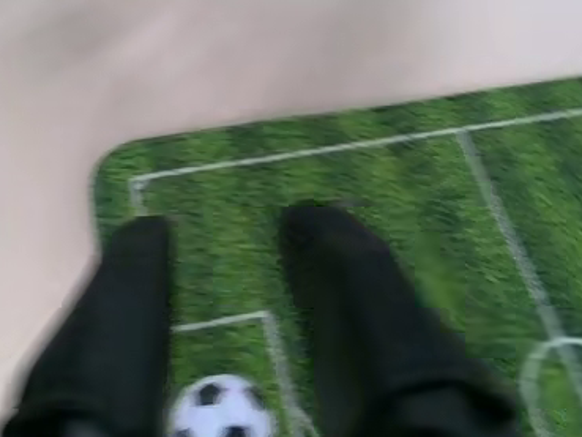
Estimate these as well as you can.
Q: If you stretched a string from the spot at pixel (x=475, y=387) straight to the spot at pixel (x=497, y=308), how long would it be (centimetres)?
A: My estimate is 11.9 cm.
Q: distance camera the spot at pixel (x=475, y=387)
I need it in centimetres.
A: I'd say 6.7 cm.
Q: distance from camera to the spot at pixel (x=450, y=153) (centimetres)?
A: It's about 20.1 cm away.
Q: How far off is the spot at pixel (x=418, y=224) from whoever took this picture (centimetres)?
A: It's 18.7 cm away.
